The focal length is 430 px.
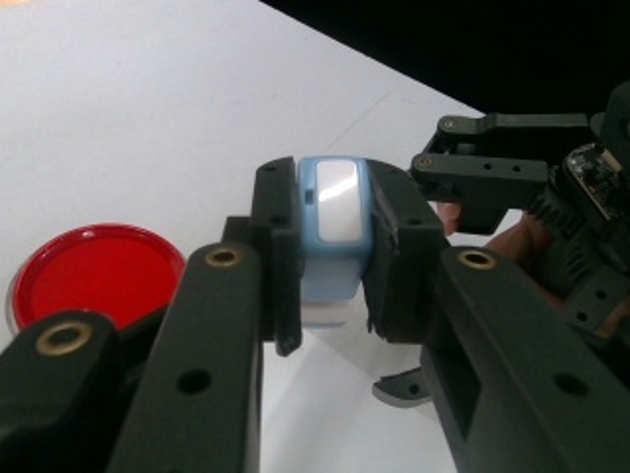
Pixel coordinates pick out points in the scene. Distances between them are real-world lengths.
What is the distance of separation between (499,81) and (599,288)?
64.9 cm

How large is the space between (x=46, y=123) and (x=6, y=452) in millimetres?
288

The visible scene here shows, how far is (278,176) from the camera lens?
108 mm

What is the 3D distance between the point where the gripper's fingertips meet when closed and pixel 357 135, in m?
0.270

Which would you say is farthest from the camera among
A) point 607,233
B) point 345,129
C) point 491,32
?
point 491,32

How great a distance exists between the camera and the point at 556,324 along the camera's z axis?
6.4 centimetres

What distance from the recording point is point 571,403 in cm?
5.1

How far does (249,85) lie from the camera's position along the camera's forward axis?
1.207 ft

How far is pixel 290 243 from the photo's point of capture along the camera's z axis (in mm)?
86

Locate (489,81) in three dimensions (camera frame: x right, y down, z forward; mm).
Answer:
(281, -250, 699)

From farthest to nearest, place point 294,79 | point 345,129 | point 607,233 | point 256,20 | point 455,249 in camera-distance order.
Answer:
point 256,20 → point 294,79 → point 345,129 → point 607,233 → point 455,249

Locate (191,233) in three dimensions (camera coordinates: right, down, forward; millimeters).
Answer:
(-72, -2, 246)

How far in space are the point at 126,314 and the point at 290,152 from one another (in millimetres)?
179

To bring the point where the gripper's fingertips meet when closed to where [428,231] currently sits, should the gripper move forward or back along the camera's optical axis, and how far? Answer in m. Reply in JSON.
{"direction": "back", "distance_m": 0.022}

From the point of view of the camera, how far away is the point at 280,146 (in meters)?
0.324

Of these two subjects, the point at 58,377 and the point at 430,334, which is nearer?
the point at 58,377

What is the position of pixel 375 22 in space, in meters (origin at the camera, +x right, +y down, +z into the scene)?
(0.095, -0.339, 0.680)

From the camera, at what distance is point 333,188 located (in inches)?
4.23

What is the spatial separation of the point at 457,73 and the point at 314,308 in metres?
0.691

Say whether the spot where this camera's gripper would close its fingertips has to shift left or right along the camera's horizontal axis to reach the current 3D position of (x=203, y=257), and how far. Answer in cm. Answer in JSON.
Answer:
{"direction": "left", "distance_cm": 2.1}

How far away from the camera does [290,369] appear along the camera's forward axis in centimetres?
20.8

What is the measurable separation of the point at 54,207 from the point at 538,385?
24.9cm

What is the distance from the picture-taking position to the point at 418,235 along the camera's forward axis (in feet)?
0.281

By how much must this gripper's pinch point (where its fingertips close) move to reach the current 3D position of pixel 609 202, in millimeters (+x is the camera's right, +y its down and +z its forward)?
(99, -7, 39)

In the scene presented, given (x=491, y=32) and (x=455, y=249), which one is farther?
(x=491, y=32)

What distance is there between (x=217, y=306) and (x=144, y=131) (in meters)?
0.261

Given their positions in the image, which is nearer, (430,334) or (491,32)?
(430,334)
